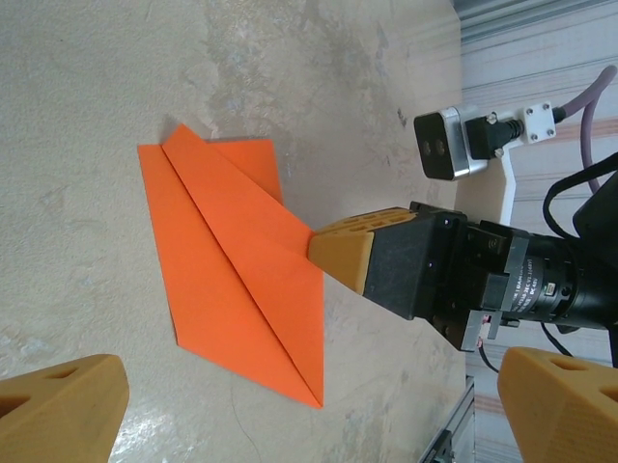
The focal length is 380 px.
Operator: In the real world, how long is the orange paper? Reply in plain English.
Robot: That's around 0.15 meters.
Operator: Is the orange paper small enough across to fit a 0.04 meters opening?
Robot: no
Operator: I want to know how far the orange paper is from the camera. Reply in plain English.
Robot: Its depth is about 0.23 meters.
